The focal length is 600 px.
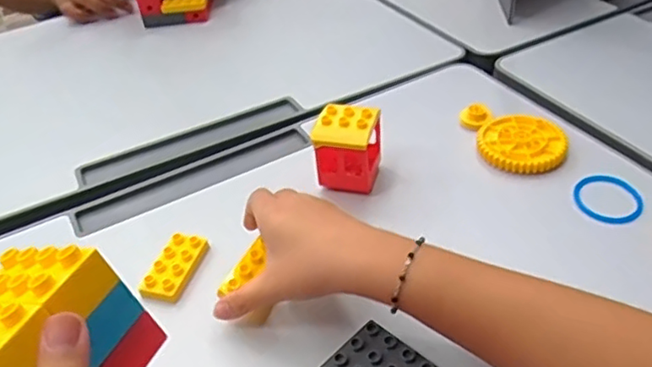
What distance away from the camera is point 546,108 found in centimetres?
61.2

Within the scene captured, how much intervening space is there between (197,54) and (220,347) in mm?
574

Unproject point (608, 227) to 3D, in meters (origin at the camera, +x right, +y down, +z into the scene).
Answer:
(0.229, 0.036, 0.485)

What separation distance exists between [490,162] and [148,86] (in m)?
0.523

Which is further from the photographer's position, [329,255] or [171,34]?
[171,34]

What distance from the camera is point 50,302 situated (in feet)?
0.774

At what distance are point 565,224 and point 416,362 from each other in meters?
0.200

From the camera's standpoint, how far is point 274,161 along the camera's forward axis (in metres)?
0.599

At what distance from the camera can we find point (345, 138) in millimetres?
506

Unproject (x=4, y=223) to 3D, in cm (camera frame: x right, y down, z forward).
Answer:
(-30.2, 3.8, 56.1)

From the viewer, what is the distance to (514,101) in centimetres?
63.6

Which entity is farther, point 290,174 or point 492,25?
point 492,25

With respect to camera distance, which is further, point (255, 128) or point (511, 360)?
point (255, 128)

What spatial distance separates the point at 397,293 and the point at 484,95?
0.365 meters

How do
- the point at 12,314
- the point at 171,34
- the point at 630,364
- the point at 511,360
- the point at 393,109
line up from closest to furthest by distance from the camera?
the point at 12,314, the point at 630,364, the point at 511,360, the point at 393,109, the point at 171,34

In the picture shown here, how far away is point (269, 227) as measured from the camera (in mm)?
417

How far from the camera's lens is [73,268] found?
247 mm

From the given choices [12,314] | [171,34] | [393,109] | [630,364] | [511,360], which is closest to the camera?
[12,314]

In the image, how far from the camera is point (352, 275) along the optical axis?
37.7 centimetres

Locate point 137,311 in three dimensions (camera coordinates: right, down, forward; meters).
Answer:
(-0.085, 0.058, 0.269)

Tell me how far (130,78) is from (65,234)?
14.79 inches

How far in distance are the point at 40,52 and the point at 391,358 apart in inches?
25.26

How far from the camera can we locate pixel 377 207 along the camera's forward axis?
527 millimetres
